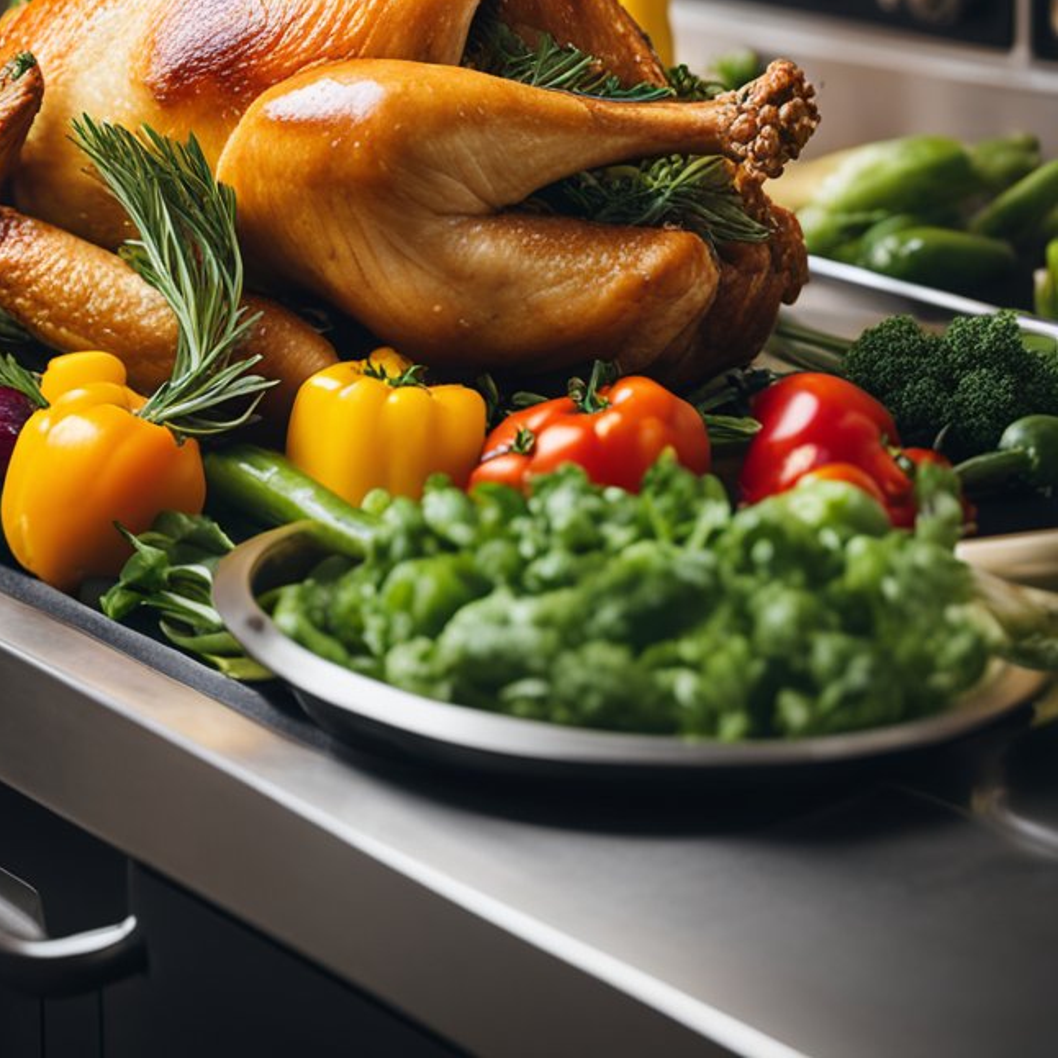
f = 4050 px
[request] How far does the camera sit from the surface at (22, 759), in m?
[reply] Roughly 1.51 m from the viewpoint.
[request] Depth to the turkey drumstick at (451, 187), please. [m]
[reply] Estimated at 1.57 m.
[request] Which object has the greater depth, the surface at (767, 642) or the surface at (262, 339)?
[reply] Looks like the surface at (262, 339).
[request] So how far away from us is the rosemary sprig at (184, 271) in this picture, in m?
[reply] Approximately 1.58 m.
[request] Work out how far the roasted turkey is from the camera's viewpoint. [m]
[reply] Roughly 1.57 m from the viewpoint.
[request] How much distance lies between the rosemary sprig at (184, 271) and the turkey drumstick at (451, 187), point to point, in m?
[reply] Roughly 0.11 m.
